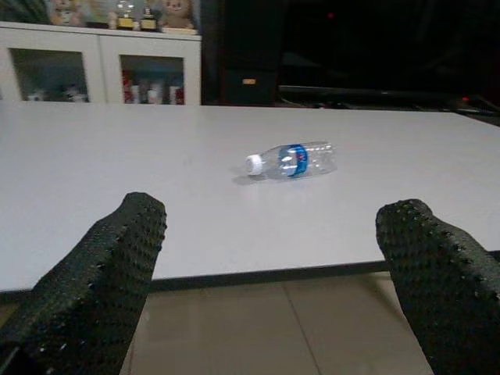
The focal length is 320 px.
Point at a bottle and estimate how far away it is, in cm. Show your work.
Pixel: (313, 158)
Edge pixels: (289, 145), (292, 176)
Apparent size = sqrt((292 - 289)**2 + (176 - 145)**2) = 31 px
Actual size ~ 4.6 cm
Depth = focal length * actual size / apparent size = 320 * 4.6 / 31 = 47.5 cm
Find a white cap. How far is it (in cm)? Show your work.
Pixel: (254, 160)
Edge pixels: (254, 155), (254, 174)
Apparent size = 174 - 155 = 19 px
Actual size ~ 2.8 cm
Depth = focal length * actual size / apparent size = 320 * 2.8 / 19 = 47.2 cm
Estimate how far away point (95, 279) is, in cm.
6.1
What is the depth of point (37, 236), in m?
0.302
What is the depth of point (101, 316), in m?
0.063
